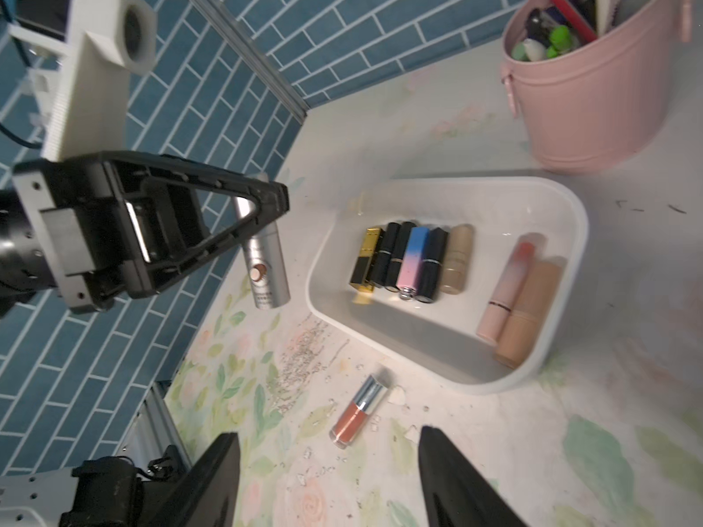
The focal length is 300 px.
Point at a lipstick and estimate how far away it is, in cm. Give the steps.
Pixel: (412, 260)
Edge pixels: (404, 299), (418, 227)
Apparent size = √((418 - 404)² + (299 - 227)²) = 73 px
Real size ≈ 8.0 cm
Distance = focal length × real size / apparent size = 300 × 8.0 / 73 = 32.9 cm
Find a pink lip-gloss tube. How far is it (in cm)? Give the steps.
Pixel: (515, 273)
Edge pixels: (484, 341), (528, 242)
Apparent size = √((528 - 484)² + (341 - 242)²) = 108 px
Real size ≈ 9.3 cm
Distance = focal length × real size / apparent size = 300 × 9.3 / 108 = 25.8 cm
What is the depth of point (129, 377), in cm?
66.5
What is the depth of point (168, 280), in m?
0.146
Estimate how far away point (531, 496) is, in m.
0.209
